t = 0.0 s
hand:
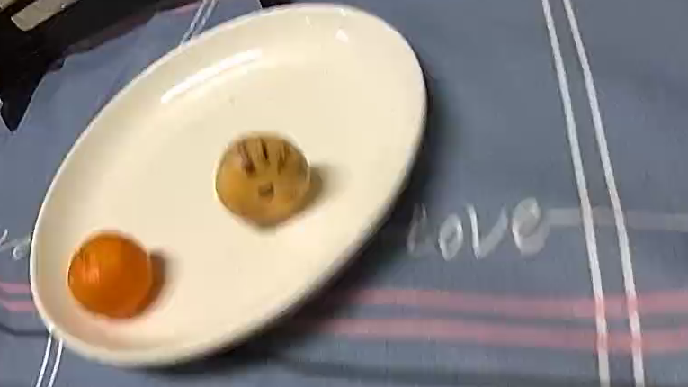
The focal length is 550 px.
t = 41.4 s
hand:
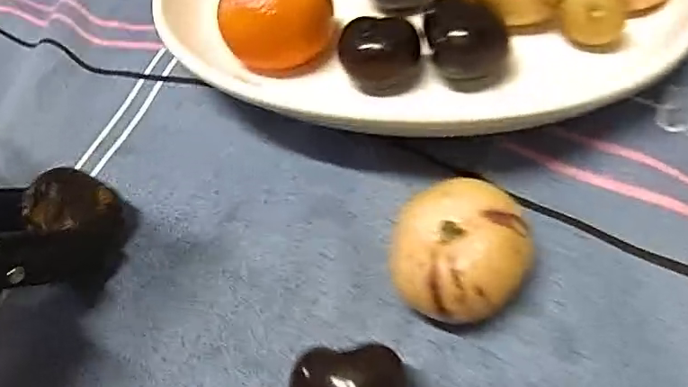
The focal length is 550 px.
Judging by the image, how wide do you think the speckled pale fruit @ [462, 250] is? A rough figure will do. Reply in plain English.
Maybe 40 mm.
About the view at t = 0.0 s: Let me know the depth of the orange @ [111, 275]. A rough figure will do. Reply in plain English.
It's 265 mm away.
